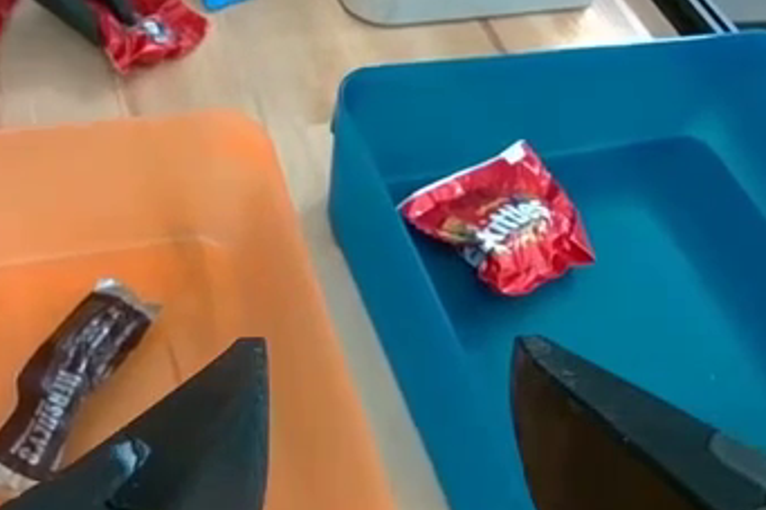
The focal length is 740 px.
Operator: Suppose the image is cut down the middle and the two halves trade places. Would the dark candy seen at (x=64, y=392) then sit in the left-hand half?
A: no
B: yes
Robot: A: no
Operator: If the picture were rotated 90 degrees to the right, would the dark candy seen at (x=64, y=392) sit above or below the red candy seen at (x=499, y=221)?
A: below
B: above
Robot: B: above
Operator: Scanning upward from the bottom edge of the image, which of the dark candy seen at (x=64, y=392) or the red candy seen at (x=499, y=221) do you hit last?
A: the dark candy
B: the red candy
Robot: B: the red candy
